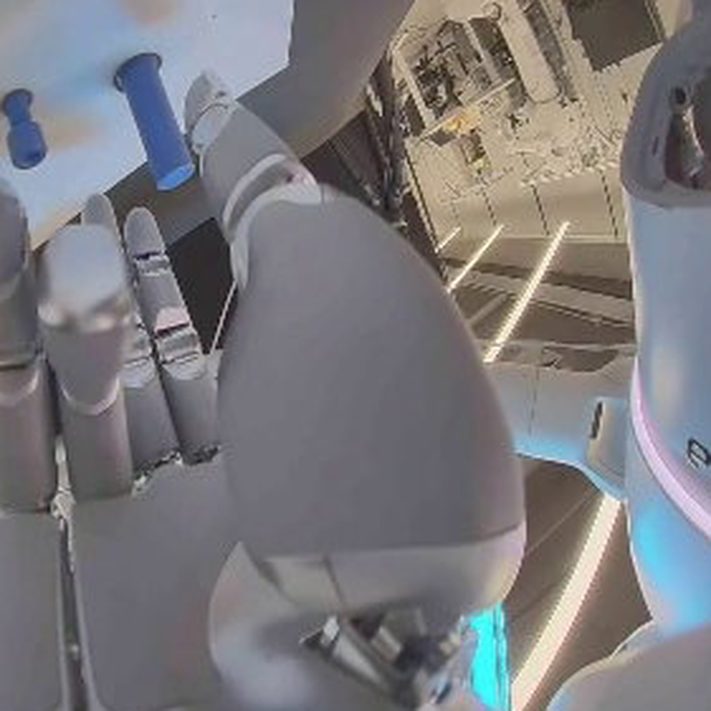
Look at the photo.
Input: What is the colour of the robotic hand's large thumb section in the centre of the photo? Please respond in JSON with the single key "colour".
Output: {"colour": "grey"}
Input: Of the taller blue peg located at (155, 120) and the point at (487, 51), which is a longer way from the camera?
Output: point at (487, 51)
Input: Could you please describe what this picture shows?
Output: The picture shows a close view of a grey robotic hand with jointed fingers beside a pale surface with protruding pegs, with strips of light and assorted equipment in the background.
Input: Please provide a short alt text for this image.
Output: Robotic hand near a pale panel with pegs
